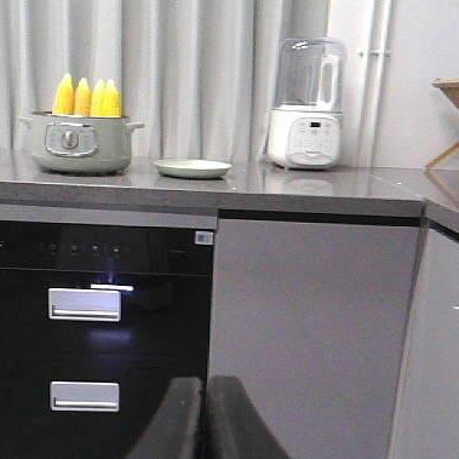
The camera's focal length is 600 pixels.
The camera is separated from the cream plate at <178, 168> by 144.6 cm.
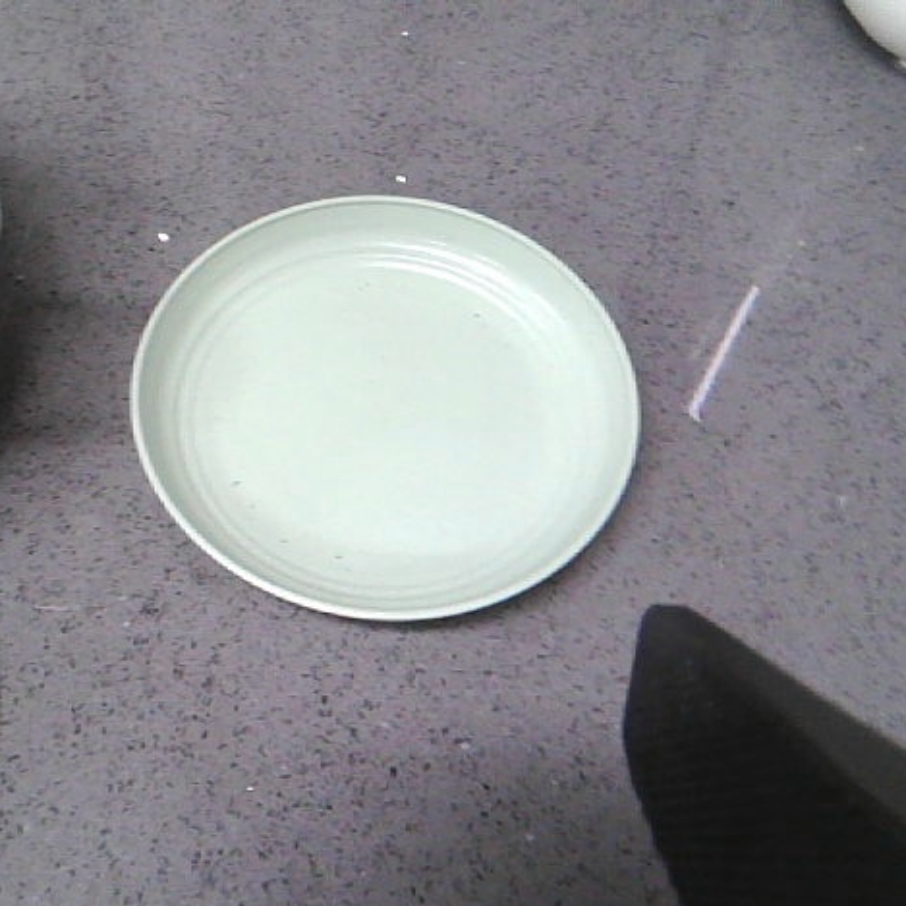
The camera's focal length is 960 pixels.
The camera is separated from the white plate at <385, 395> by 39.6 cm.
